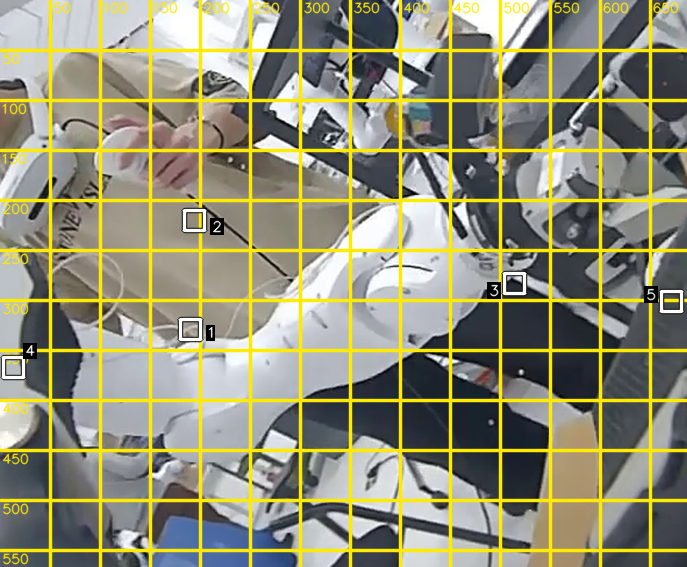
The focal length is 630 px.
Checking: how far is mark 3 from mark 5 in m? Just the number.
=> 0.881
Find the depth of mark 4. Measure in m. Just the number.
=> 0.094
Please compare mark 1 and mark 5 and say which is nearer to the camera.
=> mark 5
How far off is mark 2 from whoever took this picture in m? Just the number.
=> 0.880
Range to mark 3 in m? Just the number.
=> 0.947
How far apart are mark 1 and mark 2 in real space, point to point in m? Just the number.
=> 0.146
